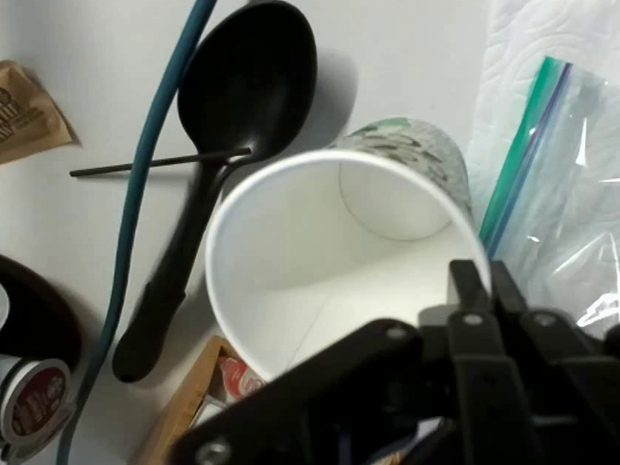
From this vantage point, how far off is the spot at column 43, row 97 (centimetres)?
32.0

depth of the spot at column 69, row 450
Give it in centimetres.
45.4

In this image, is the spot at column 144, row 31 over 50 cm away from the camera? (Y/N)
N

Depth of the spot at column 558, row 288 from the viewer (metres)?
0.353

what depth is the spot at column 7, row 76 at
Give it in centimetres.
31.4

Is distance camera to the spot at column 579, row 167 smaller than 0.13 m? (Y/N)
N

